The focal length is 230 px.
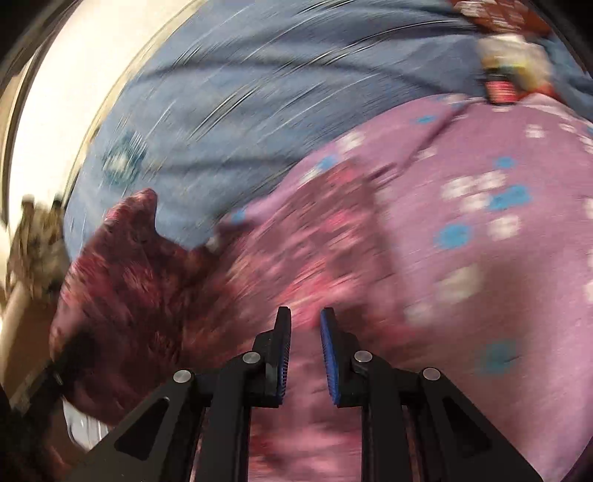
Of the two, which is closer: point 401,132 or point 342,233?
point 342,233

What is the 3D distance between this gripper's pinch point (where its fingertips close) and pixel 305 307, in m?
0.031

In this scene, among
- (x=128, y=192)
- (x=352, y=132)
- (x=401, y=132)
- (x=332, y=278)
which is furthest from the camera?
(x=128, y=192)

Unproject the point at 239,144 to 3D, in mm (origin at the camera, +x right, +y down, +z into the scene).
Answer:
(-92, -162, 303)

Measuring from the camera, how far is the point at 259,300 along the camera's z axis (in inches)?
7.81

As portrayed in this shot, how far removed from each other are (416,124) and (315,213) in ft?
0.560

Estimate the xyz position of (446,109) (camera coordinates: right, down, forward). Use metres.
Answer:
(0.188, -0.187, 0.206)

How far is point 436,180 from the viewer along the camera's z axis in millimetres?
181

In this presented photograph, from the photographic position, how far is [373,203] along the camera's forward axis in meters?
0.198

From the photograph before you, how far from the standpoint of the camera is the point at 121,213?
6.64 inches

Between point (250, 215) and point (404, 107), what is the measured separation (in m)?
0.259

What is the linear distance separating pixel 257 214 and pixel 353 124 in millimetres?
182

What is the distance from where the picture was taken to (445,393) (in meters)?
0.054

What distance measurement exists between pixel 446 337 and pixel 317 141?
281 mm

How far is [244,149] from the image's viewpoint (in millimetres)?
305

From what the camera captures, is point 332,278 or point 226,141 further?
point 226,141

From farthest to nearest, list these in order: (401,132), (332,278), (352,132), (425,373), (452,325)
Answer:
(352,132)
(401,132)
(332,278)
(452,325)
(425,373)

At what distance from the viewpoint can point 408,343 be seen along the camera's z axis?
0.412 feet

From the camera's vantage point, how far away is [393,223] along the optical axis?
0.189 metres

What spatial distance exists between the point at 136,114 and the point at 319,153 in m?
0.363

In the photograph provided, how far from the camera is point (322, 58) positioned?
0.736ft

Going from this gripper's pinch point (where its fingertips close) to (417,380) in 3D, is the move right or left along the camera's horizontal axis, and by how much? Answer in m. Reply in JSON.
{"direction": "right", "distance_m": 0.041}

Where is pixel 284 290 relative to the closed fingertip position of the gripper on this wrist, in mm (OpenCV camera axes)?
(-15, -6, 56)

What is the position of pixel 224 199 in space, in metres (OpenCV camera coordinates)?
(-0.123, -0.088, 0.347)

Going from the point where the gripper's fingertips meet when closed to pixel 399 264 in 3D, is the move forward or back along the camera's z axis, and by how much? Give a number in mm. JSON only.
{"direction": "forward", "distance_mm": 34}

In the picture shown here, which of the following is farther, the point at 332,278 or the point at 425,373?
the point at 332,278

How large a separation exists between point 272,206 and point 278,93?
0.540 feet
